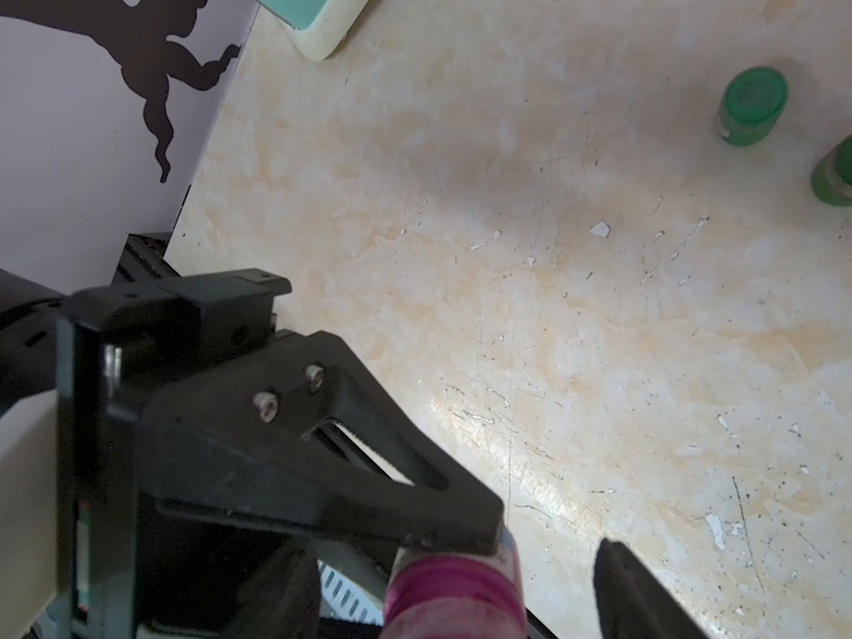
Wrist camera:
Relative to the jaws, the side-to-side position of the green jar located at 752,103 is 6.9 inches right.
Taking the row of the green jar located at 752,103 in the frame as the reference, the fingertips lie below it.
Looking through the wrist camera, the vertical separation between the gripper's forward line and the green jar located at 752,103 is 3.1 inches up.
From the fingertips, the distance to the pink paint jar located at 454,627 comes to 0.4 inches.
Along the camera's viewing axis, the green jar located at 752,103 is 10.2 inches out.
